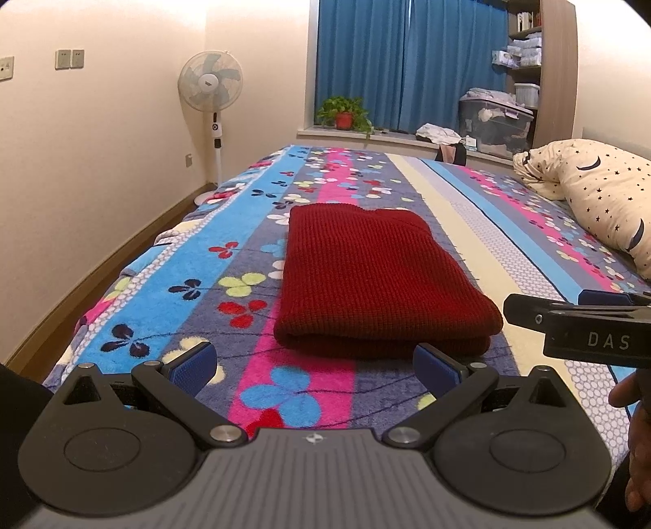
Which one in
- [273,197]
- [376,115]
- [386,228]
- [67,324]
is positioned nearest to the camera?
[386,228]

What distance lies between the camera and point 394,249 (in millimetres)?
380

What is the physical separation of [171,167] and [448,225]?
1.762 meters

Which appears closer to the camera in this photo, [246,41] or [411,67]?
[246,41]

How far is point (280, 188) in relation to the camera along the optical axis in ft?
2.901

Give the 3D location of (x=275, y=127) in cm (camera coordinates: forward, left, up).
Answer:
(205.4, 31.6, 107.3)

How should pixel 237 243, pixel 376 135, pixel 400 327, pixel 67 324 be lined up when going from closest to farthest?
pixel 400 327, pixel 237 243, pixel 67 324, pixel 376 135

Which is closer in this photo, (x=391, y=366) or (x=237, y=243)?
(x=391, y=366)

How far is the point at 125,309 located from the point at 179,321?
95mm

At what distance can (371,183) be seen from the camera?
1005mm

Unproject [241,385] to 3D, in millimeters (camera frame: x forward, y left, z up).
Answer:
(286, 77, -114)

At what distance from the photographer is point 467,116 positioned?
7.109 feet

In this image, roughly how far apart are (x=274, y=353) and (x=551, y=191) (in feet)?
5.501

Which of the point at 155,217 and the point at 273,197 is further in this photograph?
the point at 155,217

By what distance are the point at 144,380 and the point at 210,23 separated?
2.592m

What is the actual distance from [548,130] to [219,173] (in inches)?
103.96

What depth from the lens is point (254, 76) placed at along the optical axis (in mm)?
1841

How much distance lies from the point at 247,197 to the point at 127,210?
41.11 inches

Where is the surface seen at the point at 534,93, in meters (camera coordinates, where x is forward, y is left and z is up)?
(1.731, -1.840, 1.519)

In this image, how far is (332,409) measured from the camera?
270mm

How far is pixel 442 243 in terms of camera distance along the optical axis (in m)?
0.621

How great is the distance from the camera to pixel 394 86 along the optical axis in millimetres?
2323

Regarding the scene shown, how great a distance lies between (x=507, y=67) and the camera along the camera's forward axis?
77.69 inches
